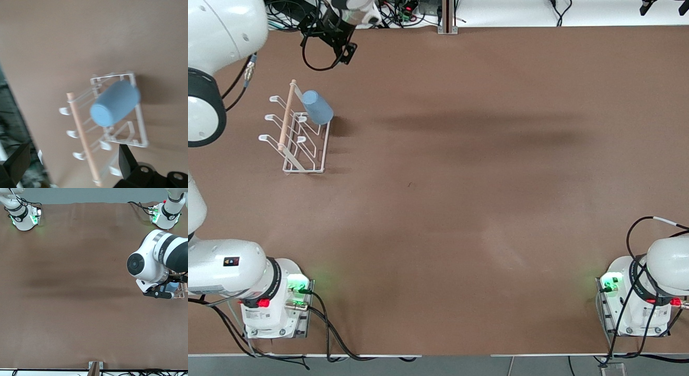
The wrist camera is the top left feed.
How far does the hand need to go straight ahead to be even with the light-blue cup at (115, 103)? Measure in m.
The axial distance from the jaws to the light-blue cup at (115, 103) is 0.12 metres.
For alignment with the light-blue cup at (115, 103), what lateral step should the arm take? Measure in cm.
Measured sideways from the fingers, the position of the light-blue cup at (115, 103) is 7 centimetres right.
